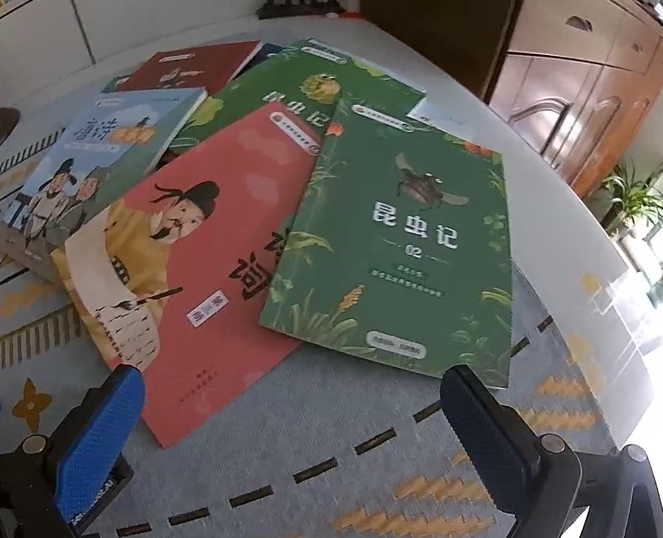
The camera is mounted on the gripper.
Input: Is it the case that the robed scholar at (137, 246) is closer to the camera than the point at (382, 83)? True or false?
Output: True
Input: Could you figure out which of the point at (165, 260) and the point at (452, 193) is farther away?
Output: The point at (452, 193) is the farther one.
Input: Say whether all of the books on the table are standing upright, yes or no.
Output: No, they're lying flat.
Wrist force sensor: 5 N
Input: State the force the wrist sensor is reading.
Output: The wrist sensor is reading 5 N.
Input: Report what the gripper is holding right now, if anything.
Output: The gripper is open and isn't holding anything.
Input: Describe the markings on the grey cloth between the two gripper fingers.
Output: It has a curved line of dark dashes and some orange-yellow zigzag marks.
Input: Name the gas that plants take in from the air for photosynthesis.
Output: Carbon dioxide
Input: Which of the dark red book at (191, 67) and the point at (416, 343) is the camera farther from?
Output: That would be the dark red book at (191, 67).
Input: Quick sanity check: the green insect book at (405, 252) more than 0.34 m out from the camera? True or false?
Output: False
